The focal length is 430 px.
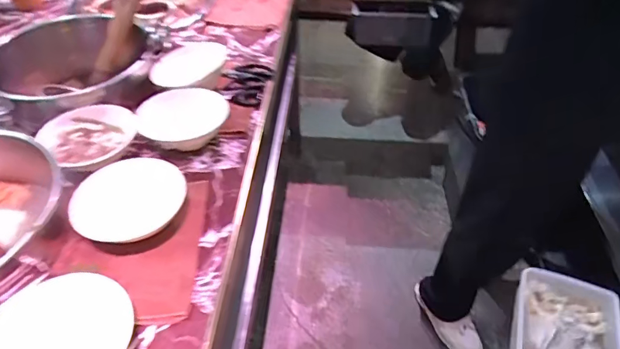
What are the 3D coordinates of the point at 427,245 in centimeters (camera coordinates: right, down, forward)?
(46.4, 28.0, 170.8)

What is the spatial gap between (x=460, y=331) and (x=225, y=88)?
1.04m

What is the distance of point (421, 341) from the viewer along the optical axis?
1449 millimetres

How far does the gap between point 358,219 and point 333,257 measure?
222mm

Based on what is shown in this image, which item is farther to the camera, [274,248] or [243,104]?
[274,248]

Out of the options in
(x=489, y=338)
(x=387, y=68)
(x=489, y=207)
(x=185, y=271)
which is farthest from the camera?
(x=387, y=68)

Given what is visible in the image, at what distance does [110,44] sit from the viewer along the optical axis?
43.33 inches

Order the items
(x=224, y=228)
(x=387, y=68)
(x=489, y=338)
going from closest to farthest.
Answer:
(x=224, y=228), (x=489, y=338), (x=387, y=68)

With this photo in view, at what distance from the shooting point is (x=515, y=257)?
145.5 centimetres

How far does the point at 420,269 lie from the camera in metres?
1.61

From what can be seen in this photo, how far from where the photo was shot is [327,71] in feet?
8.77

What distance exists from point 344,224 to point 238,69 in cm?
88.2

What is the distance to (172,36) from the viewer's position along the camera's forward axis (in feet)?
3.98

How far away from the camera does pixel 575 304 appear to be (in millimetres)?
681

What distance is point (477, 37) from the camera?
2.16 metres

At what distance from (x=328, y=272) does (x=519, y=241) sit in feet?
2.15

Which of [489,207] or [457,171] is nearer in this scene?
[489,207]

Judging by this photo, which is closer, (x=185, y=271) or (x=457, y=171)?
(x=185, y=271)

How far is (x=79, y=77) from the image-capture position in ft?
3.63

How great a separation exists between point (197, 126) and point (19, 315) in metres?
0.48

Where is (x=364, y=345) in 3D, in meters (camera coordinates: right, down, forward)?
(0.178, 0.556, 1.416)

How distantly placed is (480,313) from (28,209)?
4.288 feet

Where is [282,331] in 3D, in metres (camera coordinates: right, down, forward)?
(-0.089, 0.510, 1.416)
